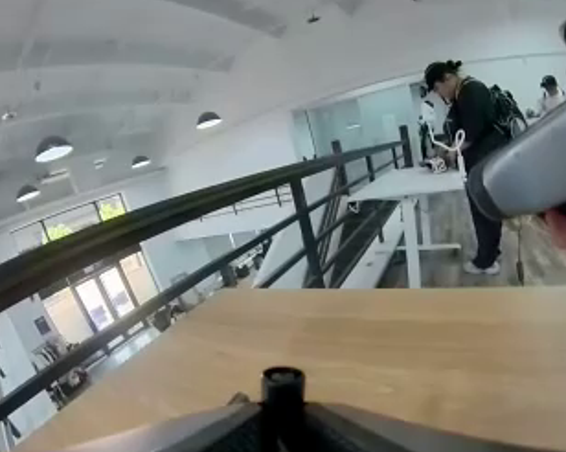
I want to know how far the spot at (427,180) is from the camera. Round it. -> 60 in
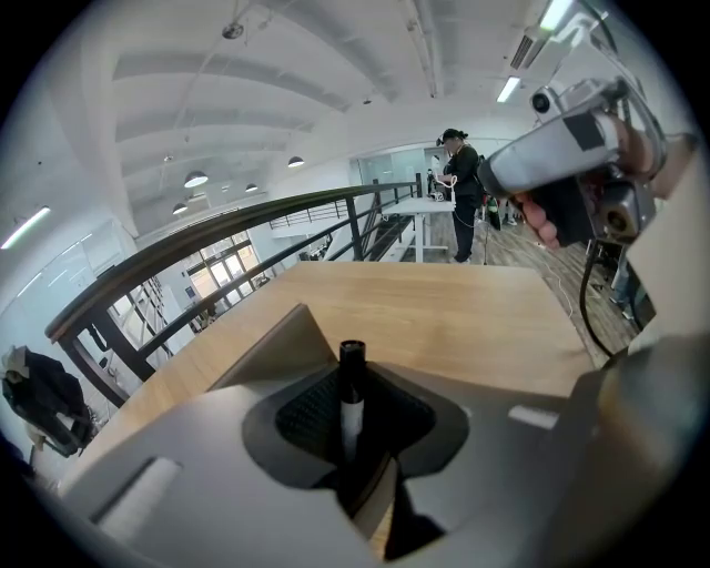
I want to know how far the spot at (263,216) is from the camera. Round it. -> 24 in
